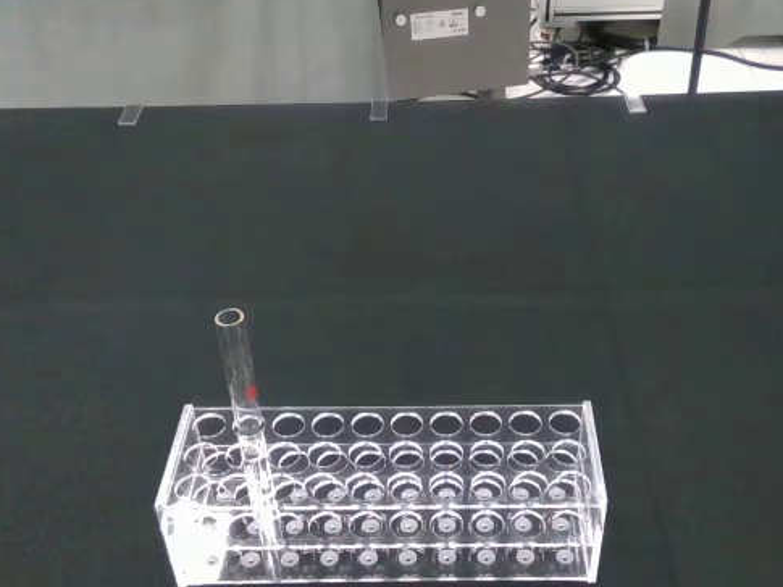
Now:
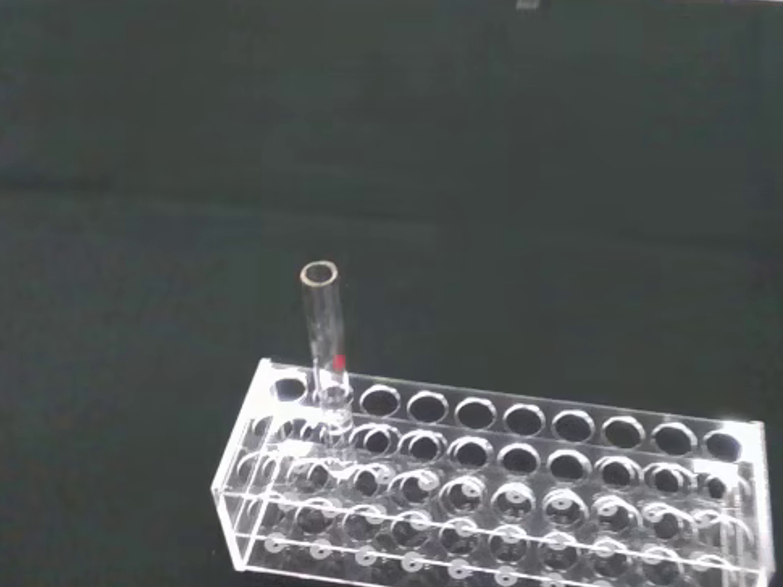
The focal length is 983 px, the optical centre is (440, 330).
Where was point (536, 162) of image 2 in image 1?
[399, 240]
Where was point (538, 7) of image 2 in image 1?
[387, 119]
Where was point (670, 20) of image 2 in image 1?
[497, 120]
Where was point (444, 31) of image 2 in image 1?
[309, 145]
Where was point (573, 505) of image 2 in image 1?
[455, 491]
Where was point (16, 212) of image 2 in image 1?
out of view
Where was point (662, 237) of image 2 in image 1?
[508, 287]
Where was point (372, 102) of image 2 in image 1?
[253, 207]
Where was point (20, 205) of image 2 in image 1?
out of view
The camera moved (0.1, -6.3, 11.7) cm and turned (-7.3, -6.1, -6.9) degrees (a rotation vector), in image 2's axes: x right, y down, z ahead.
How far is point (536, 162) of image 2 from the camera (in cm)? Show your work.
Match in image 1: (399, 240)
Lens distortion: small
With the camera's turn undone = (399, 240) rotated by (7.3, 6.1, 6.9) degrees = (523, 113)
Shift in y = 113 - 162 = -49 px
Pixels from centre = 113 - 330 = -217 px
Depth = (focal length × move down - pixels from centre × move ahead) / shift = (983 × (-6.3) - (-217) × 11.7) / (-49) = (-6192.9 - (-2538.9)) / (-49) = -3654 / (-49) = 74.6 cm
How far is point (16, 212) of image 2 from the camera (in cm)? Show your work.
Match in image 1: out of view, so can't triangulate
Estimated depth ≈ 69.4 cm
